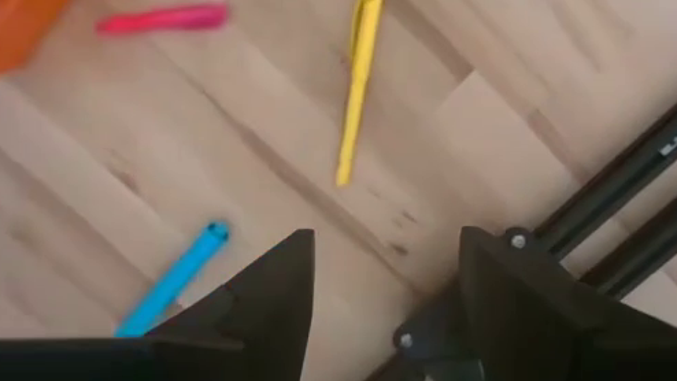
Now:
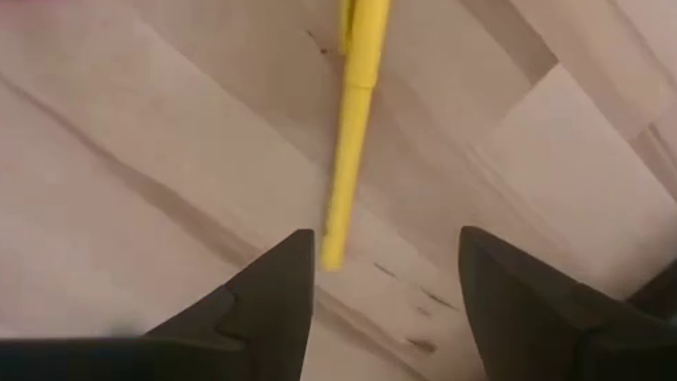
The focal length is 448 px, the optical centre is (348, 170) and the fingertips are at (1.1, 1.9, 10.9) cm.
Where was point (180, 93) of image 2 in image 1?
[268, 83]
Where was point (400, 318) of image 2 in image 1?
[384, 228]
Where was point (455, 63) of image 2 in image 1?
[414, 69]
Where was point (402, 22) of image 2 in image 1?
[383, 47]
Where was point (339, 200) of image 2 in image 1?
[346, 143]
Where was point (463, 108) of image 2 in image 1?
[420, 95]
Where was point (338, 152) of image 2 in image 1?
[347, 116]
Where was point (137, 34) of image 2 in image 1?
[250, 52]
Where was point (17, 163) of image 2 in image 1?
[181, 117]
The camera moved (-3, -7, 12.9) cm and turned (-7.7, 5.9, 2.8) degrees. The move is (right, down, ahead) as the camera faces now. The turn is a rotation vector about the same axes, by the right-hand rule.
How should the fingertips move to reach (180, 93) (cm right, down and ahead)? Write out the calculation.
In image 1: (268, 83)
Lens distortion: small
Corrected for the turn = (268, 83) rotated by (7.7, -5.9, -2.8) degrees = (209, 21)
Parallax in y = 21 - 93 = -72 px
Pixels from centre = 21 - 170 = -149 px
Depth = (focal length * move down - pixels from centre * move ahead) / parallax = (448 * (-7) - (-149) * 12.9) / (-72) = (-3136 - (-1922.1)) / (-72) = -1213.9 / (-72) = 16.9 cm
Right of the camera = (x - centre x) * depth / focal length = (180 - 348) * 16.9 / 448 = -6.3 cm
Down from the camera = (y - centre y) * depth / focal length = (93 - 170) * 16.9 / 448 = -2.9 cm
From the fingertips = (right, down, depth) - fingertips = (-6.3, -2.9, 16.9) - (1.1, 1.9, 10.9) = (-7.4, -4.8, 6.0) cm
Would the fingertips close on that exact spot? no
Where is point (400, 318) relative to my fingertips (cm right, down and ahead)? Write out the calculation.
In image 1: (384, 228)
Lens distortion: small
Corrected for the turn = (384, 228) rotated by (7.7, -5.9, -2.8) degrees = (339, 167)
Parallax in y = 167 - 318 = -151 px
Pixels from centre = 167 - 170 = -3 px
Depth = (focal length * move down - pixels from centre * move ahead) / parallax = (448 * (-7) - (-3) * 12.9) / (-151) = (-3136 - (-38.7)) / (-151) = -3097.3 / (-151) = 20.5 cm
Right of the camera = (x - centre x) * depth / focal length = (400 - 348) * 20.5 / 448 = 2.4 cm
Down from the camera = (y - centre y) * depth / focal length = (318 - 170) * 20.5 / 448 = 6.8 cm
From the fingertips = (right, down, depth) - fingertips = (2.4, 6.8, 20.5) - (1.1, 1.9, 10.9) = (1.3, 4.9, 9.6) cm
Would the fingertips close on that exact spot? no
